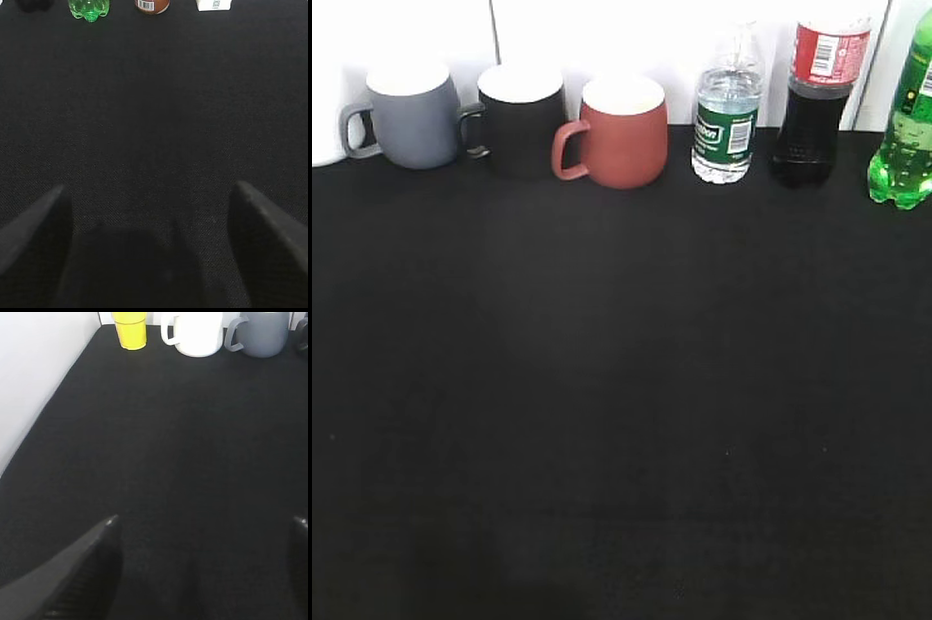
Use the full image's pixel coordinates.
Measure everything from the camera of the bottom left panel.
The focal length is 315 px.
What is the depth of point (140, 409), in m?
0.431
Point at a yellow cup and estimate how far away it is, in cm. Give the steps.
Position in the image: (130, 329)
Opposite edges: (117, 331), (146, 331)
Size in pixels = 146 − 117 = 29 px
Real size ≈ 4.8 cm
Distance = focal length × real size ÷ size in pixels = 315 × 4.8 ÷ 29 = 52.1 cm
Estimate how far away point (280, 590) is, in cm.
26.1
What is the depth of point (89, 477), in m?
0.348
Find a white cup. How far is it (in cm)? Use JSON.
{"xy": [195, 331], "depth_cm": 49.9}
